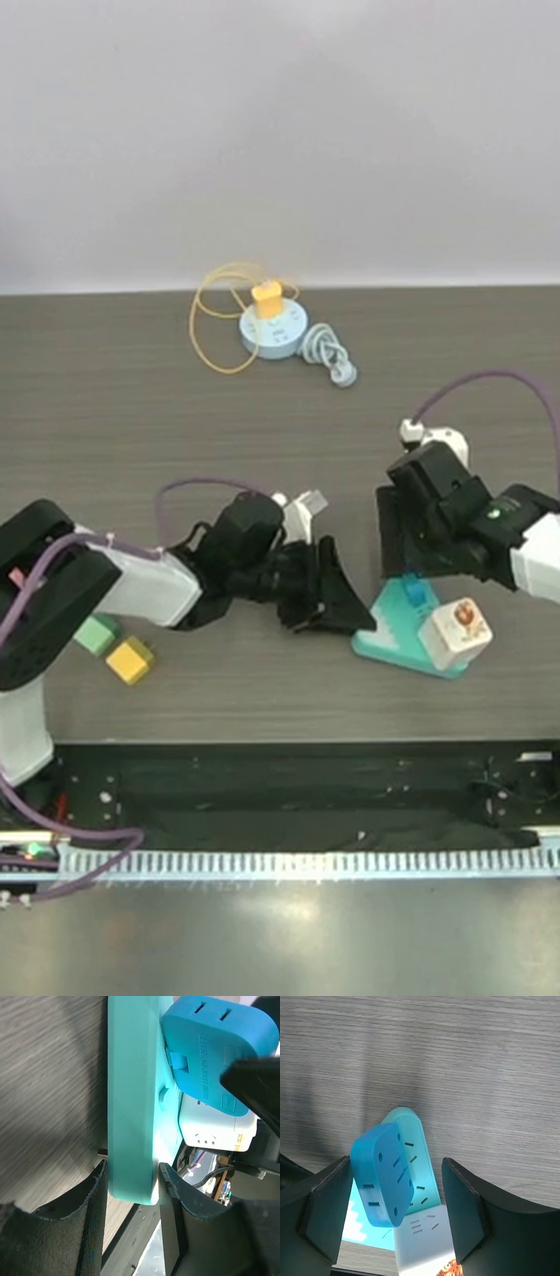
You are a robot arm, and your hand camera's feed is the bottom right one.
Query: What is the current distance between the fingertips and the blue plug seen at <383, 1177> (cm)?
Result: approx. 1.3 cm
